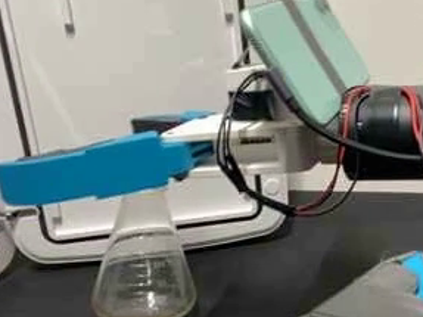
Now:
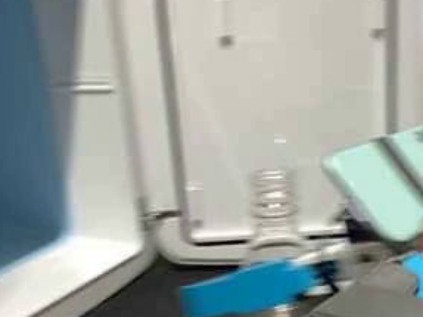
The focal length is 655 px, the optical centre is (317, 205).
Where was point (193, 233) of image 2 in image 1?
[53, 231]
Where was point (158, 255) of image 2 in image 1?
[16, 255]
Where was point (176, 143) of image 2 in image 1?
[24, 137]
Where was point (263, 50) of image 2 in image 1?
[109, 38]
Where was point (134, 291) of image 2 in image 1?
out of view
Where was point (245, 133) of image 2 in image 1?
[99, 123]
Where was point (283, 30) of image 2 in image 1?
[129, 16]
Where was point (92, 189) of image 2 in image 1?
out of view
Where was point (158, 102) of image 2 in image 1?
[0, 95]
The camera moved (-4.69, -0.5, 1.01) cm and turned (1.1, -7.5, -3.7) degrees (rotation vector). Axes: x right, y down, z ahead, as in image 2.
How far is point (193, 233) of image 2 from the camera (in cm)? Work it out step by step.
Match in image 1: (53, 231)
Lens distortion: small
Without the rotation = (53, 231) rotated by (-1.1, 7.5, 3.7) degrees = (147, 229)
Shift in x = 147 - 193 = -46 px
Pixels from centre = 147 - 317 = -170 px
Depth = (focal length * move right - pixels from centre * move ahead) / shift = (655 * (-4.69) - (-170) * 1.01) / (-46) = (-3071.95 - (-171.7)) / (-46) = -2900.25 / (-46) = 63.0 cm
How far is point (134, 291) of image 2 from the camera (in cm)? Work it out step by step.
Match in image 1: out of view, so can't triangulate
Depth ~ 61.4 cm
